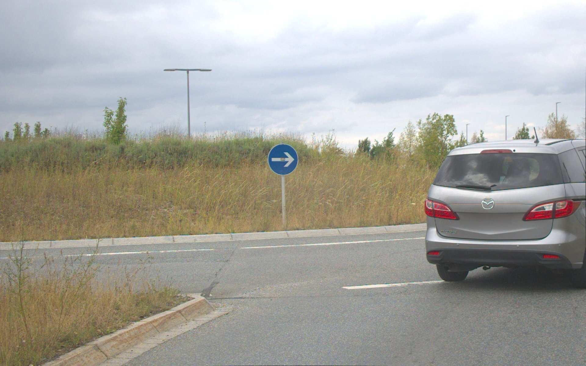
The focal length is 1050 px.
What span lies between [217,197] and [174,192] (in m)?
1.13

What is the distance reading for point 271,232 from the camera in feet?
61.1

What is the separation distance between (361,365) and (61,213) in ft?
45.3

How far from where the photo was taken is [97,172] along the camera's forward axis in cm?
2305

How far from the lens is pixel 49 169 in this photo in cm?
2399

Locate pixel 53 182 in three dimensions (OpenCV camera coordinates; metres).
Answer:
(-5.02, 0.07, 22.09)

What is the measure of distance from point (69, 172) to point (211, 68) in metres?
33.9

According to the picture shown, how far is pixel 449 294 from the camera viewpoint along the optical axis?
11.2m

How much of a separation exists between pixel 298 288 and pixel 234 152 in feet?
47.9

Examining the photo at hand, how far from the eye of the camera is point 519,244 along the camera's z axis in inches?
416

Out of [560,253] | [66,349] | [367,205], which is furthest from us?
[367,205]

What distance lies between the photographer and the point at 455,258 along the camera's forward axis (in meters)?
10.9

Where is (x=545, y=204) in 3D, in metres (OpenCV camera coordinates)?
(2.54, 0.25, 10.43)

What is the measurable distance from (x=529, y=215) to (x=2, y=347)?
18.4 feet

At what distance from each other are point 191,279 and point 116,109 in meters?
16.6

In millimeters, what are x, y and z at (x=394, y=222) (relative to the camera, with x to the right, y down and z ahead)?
(1950, 813, 19784)

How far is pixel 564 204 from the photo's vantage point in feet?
34.1

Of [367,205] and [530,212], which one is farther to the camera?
[367,205]

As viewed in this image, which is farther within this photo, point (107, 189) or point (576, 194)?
point (107, 189)

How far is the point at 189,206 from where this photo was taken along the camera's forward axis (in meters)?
21.2

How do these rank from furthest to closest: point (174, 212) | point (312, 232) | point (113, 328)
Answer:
point (174, 212)
point (312, 232)
point (113, 328)

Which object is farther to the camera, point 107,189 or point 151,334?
point 107,189

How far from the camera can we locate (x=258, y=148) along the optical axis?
2654 centimetres
